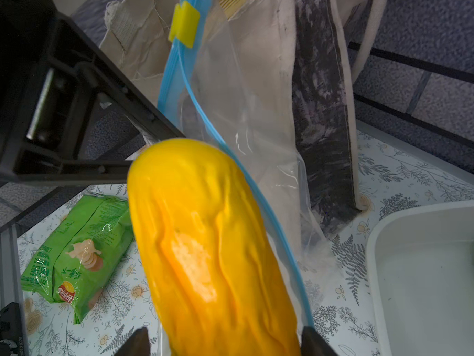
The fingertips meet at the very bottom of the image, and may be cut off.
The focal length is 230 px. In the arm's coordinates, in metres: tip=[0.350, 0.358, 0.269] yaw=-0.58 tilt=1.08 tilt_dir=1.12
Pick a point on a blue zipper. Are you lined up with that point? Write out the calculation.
Blue zipper: at (167, 85)
Going straight down, the gripper lands at: (222, 340)
Offset right in the image ≈ -0.018 m
Offset up in the image ≈ 0.103 m
Image right, in the arm's axes = (cos(yaw), sin(yaw)) = (cos(-0.58), sin(-0.58)) = (0.836, -0.548)
Image up, in the arm's axes = (-sin(yaw), cos(yaw)) = (0.548, 0.836)
Move = offset right × image right + offset up × image up = -0.018 × (0.836, -0.548) + 0.103 × (0.548, 0.836) = (0.041, 0.096) m
New position = tip + move = (0.350, 0.358) + (0.041, 0.096) = (0.391, 0.454) m
Length of the move = √(0.041² + 0.096²) = 0.104 m
Lined up (within 0.02 m)? 0.104 ≥ 0.02, so no
